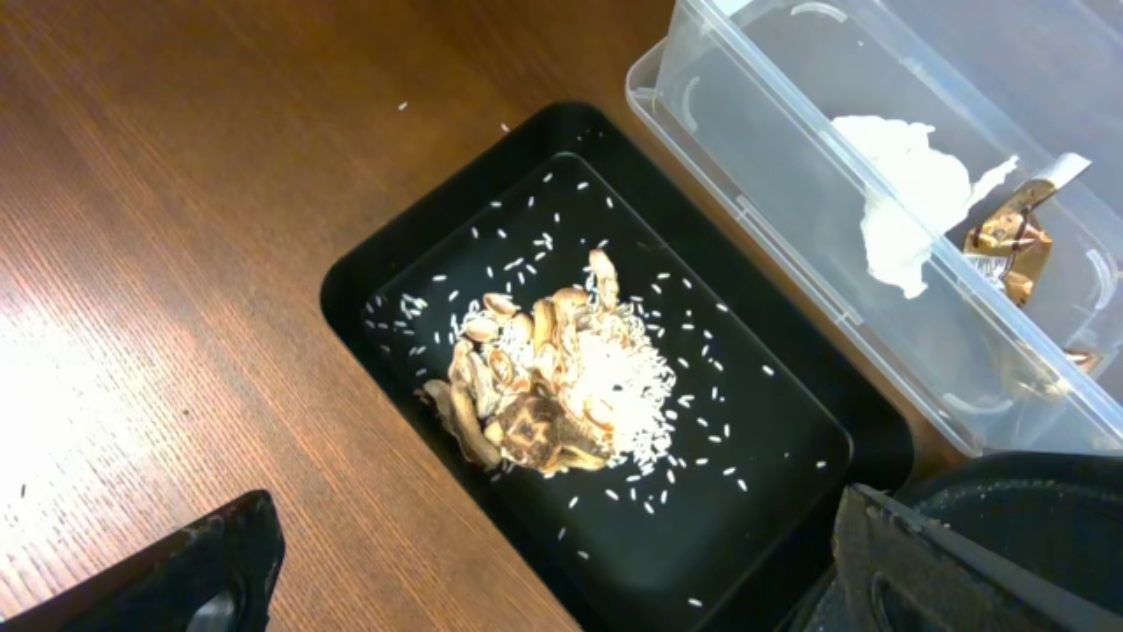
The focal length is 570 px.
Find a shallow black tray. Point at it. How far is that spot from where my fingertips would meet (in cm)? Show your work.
Where the fingertips would meet: pixel (556, 519), depth ≈ 9.5 cm
Shallow black tray: pixel (730, 545), depth ≈ 30.5 cm
Forward = object depth - fingertip depth = 30.5 - 9.5 = 21.0 cm
Right of the fingertips ≈ 9.1 cm
Down from the fingertips ≈ 8.9 cm
Straight-line distance = √(forward² + right² + down²) = √(21.0² + 9.1² + 8.9²) = 24.6 cm
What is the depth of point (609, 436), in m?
0.309
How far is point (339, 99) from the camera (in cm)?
36.1
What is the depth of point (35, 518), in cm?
28.7
